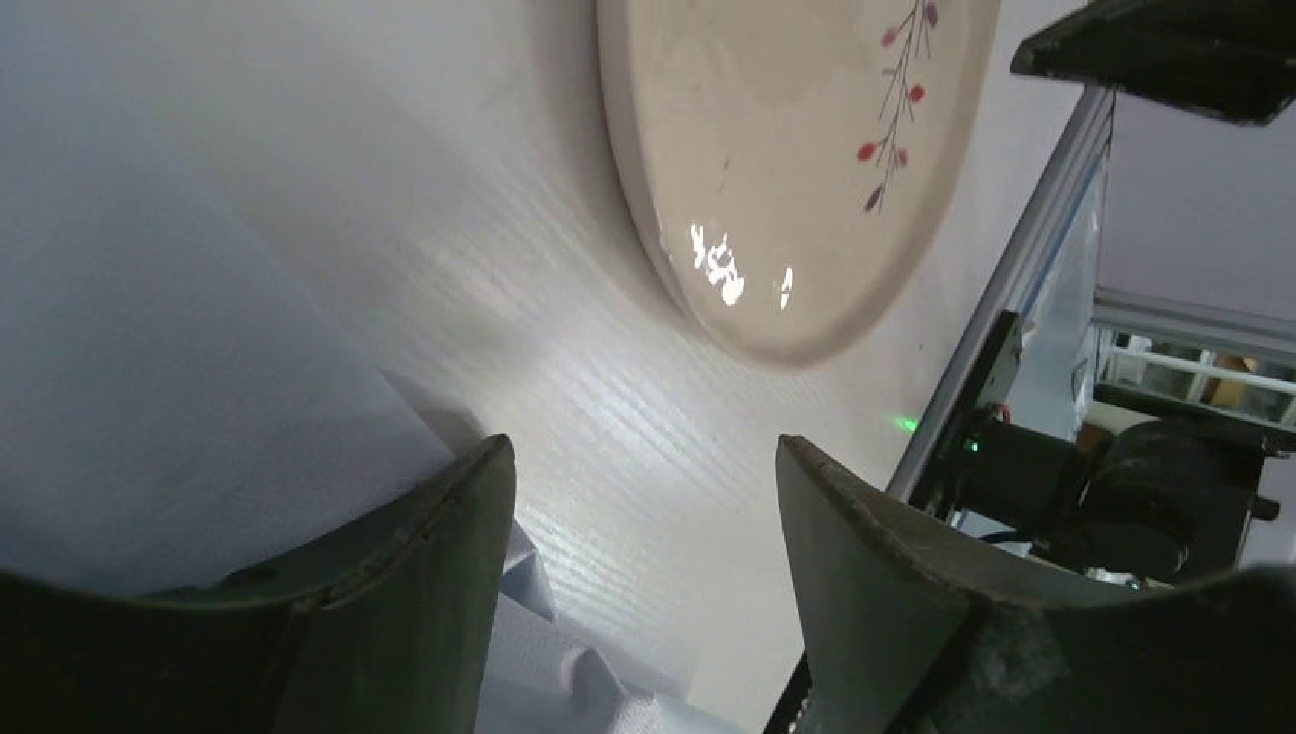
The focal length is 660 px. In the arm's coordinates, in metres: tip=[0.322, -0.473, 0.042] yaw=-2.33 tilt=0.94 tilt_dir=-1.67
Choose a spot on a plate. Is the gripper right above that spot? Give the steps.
Plate: at (793, 106)
Spot straight below the gripper: (571, 415)
Offset right in the picture ≈ 0.082 m
Offset up in the picture ≈ 0.074 m
Picture right, in the arm's axes = (cos(yaw), sin(yaw)) = (cos(-2.33), sin(-2.33)) = (-0.688, -0.725)
Picture up, in the arm's axes = (-sin(yaw), cos(yaw)) = (0.725, -0.688)
Move = offset right × picture right + offset up × picture up = 0.082 × (-0.688, -0.725) + 0.074 × (0.725, -0.688) = (-0.003, -0.110) m
Goal = tip + move = (0.322, -0.473) + (-0.003, -0.110) = (0.319, -0.583) m
Distance to move = √((-0.003)² + (-0.110)²) = 0.110 m
Lined up (within 0.02 m)? 0.110 ≥ 0.02, so no
